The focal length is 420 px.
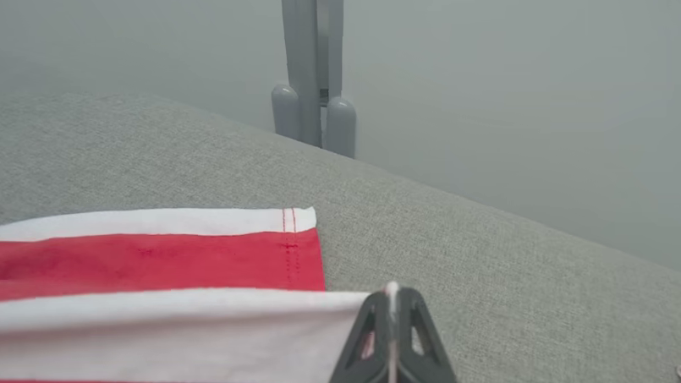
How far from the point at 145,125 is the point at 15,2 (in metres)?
0.533

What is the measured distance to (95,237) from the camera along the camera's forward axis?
0.197 metres

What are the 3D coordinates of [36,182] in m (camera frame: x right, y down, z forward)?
(-0.172, -0.004, 0.259)

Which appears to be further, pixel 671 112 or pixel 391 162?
pixel 391 162

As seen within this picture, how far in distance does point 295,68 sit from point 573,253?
435 millimetres

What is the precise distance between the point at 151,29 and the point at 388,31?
34.6cm

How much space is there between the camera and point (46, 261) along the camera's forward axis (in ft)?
0.606

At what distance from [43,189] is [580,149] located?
485 mm

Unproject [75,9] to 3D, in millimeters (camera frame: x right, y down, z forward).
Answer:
(-374, -254, 678)

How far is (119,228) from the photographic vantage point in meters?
0.204

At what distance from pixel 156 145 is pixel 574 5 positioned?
37.8 centimetres

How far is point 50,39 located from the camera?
0.732 metres

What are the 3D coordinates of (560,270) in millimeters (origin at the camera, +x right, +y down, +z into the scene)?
(122, 42, 217)

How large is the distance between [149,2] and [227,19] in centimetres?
12.0

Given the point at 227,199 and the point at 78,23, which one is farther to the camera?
the point at 78,23

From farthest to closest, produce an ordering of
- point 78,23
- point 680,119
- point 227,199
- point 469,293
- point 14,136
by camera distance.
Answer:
1. point 78,23
2. point 680,119
3. point 14,136
4. point 227,199
5. point 469,293

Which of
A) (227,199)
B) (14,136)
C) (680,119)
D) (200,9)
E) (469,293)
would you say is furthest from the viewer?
(200,9)

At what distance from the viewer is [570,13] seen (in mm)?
400

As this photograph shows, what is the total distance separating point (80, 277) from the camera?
0.598ft

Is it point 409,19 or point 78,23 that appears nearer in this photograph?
point 409,19

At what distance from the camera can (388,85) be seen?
1.773ft

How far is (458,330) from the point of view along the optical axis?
0.597 feet

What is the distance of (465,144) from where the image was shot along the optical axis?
0.531 meters
